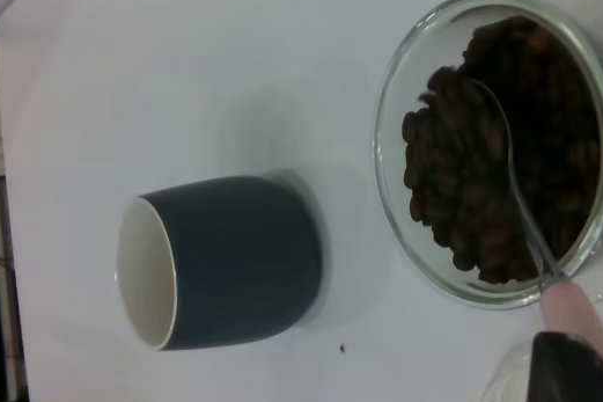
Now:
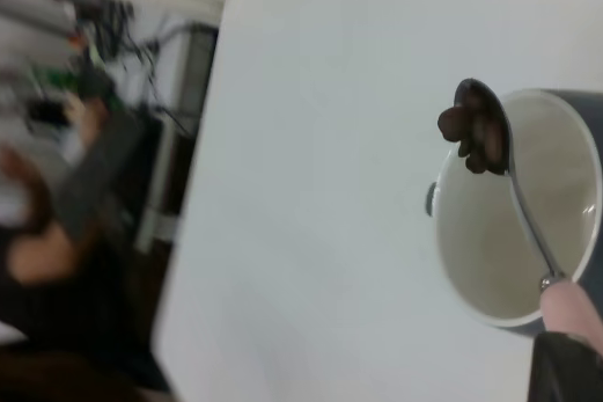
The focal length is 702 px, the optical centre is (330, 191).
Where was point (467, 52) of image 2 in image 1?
[163, 156]
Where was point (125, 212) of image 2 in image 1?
out of view
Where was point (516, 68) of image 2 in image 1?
[191, 161]
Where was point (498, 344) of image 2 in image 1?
[233, 357]
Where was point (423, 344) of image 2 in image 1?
[197, 379]
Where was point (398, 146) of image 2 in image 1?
hidden
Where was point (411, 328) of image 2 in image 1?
[188, 370]
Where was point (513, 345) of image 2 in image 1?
[240, 354]
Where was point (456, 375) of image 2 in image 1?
[219, 392]
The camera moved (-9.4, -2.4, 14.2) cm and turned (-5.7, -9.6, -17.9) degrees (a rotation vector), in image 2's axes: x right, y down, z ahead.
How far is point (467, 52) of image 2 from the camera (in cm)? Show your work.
In image 1: (163, 156)
Lens distortion: small
Corrected for the turn = (163, 156) rotated by (5.7, 9.6, 17.9) degrees = (310, 57)
Parallax in x = 310 − 467 = -157 px
Pixels from centre = 310 − 330 = -20 px
Depth = (focal length × move right − pixels from centre × move ahead) ÷ parallax = (702 × (-9.4) − (-20) × 14.2) ÷ (-157) = (-6598.8 − (-284)) ÷ (-157) = -6314.8 ÷ (-157) = 40.2 cm
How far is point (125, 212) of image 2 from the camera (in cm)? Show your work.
In image 1: out of view, so can't triangulate
Depth by eye ≈ 129.6 cm
